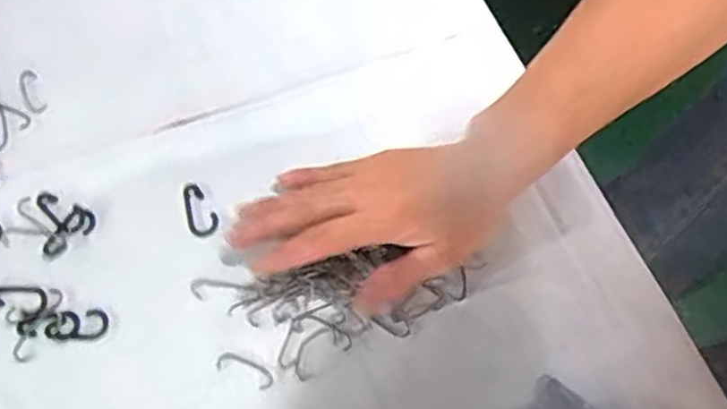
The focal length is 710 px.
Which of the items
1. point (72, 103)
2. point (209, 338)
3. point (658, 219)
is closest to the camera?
point (209, 338)

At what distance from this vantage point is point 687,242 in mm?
664

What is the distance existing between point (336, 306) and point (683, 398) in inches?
7.87

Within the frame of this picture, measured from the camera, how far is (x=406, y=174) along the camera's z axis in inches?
16.08

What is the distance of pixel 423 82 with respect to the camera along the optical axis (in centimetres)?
48.6

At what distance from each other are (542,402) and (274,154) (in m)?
0.224

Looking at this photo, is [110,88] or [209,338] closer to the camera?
[209,338]

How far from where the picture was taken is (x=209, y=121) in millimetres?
468

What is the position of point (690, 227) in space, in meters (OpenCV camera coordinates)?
(0.287, 0.021, 0.634)

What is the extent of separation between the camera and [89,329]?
16.12 inches

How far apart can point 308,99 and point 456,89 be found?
3.94 inches

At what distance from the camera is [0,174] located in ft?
1.472

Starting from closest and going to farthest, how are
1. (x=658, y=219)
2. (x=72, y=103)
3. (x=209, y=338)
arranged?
(x=209, y=338) → (x=72, y=103) → (x=658, y=219)

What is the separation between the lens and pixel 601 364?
412 millimetres

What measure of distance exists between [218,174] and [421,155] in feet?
0.437

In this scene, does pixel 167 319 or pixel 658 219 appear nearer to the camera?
pixel 167 319

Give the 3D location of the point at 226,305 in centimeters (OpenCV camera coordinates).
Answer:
(-8.1, 6.0, 41.8)

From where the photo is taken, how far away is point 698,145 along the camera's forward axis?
1.883ft

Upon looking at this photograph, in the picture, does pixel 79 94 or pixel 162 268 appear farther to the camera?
pixel 79 94

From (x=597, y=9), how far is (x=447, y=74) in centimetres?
13.8

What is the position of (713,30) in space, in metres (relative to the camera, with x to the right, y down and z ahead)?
(0.166, -0.082, 0.345)

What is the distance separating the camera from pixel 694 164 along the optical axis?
0.583 meters
